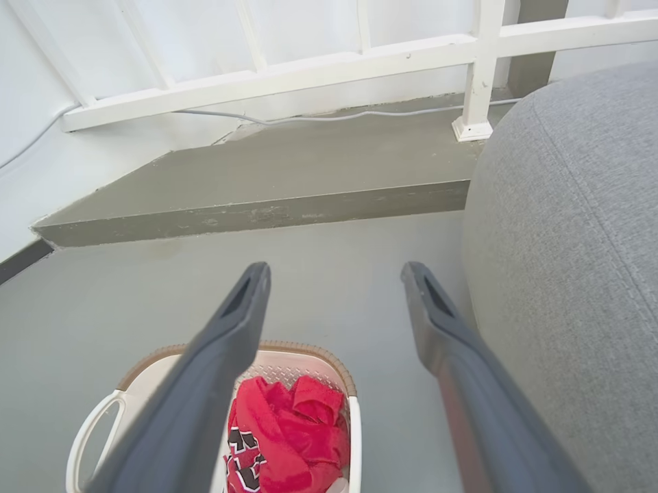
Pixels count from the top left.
Under 0.6 metres from the camera, the point at <229, 68>? Yes or no?
Answer: No
Estimate how far from the lens the point at <410, 139> is.
Answer: 0.722 metres
Distance from camera: which is greater, the point at <599, 381> or the point at <324, 21>?
Answer: The point at <324, 21>
Depth to the point at <642, 172>, please.
Answer: 0.205 metres
Which is closest to the camera between the point at <594, 413> and the point at <0, 225>?
Answer: The point at <594, 413>
Distance, the point at <594, 413> to the point at <324, 21>?
Answer: 0.862 metres
Give an estimate of the distance between the point at <410, 139> and the point at <599, 381>.
Answer: 0.625 metres
